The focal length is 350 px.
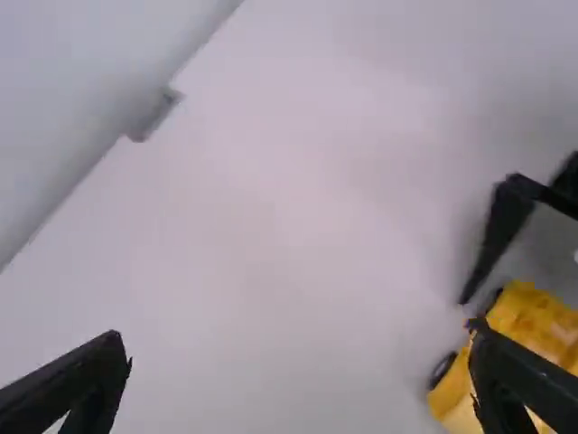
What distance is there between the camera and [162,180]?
0.332m

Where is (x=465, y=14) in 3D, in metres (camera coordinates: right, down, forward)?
(0.154, -0.187, 0.318)

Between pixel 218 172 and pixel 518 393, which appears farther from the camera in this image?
pixel 218 172

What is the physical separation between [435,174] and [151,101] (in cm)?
30.2

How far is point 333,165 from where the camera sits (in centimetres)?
29.4

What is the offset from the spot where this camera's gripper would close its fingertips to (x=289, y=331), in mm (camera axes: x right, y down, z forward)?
(-6, 45, 159)

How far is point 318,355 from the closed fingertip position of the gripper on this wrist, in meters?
0.160

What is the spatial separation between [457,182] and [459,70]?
0.348 ft

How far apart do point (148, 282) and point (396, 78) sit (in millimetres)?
278

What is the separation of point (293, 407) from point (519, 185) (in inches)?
7.65

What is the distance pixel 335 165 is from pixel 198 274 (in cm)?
14.3

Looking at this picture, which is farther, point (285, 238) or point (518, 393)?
point (285, 238)

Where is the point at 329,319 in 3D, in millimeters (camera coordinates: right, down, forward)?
(23, 70, 250)

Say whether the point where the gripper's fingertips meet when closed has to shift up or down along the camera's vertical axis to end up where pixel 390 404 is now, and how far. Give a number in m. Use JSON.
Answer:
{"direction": "down", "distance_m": 0.082}

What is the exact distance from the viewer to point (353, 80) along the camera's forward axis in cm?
32.1

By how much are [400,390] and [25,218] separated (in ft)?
1.243

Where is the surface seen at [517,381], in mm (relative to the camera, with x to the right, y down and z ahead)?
(47, 34, 75)

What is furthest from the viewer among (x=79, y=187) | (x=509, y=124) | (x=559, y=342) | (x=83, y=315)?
(x=79, y=187)

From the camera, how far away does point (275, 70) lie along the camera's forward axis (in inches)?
13.70

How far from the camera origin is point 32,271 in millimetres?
329

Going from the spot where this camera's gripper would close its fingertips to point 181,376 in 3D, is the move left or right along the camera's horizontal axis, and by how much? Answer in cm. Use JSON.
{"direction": "left", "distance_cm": 8.6}

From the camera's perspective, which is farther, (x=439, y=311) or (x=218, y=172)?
(x=218, y=172)

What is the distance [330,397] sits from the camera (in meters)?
0.232

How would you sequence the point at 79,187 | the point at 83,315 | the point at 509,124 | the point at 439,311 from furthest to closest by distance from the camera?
the point at 79,187 > the point at 83,315 > the point at 509,124 > the point at 439,311

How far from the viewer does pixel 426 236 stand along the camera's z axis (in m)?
0.255

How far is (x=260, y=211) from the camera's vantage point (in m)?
0.294

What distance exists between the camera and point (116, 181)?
346 mm
